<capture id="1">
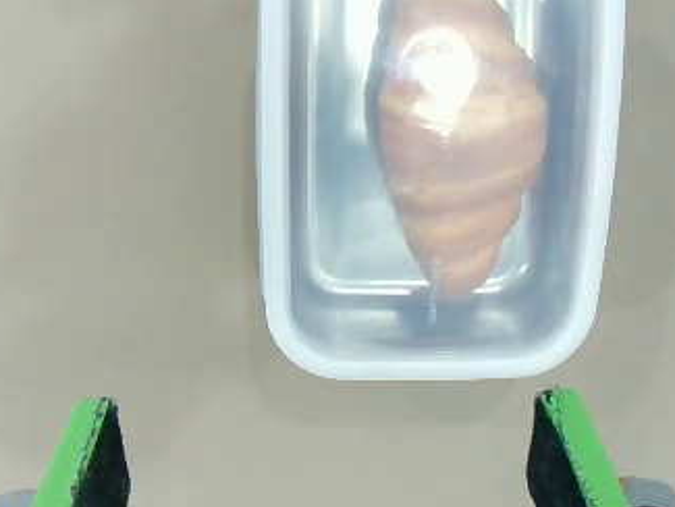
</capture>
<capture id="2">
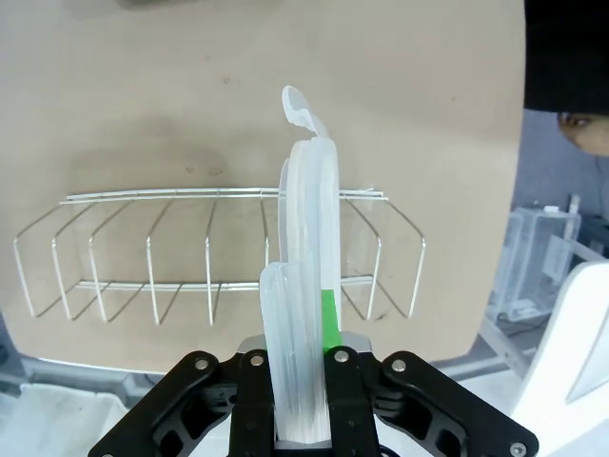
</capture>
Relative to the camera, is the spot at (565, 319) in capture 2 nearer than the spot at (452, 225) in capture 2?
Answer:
no
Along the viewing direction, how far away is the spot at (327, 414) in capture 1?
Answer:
about 374 mm
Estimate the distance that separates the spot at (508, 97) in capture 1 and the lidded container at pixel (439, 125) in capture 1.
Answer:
about 29 mm
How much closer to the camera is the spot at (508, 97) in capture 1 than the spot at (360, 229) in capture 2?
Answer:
44 mm
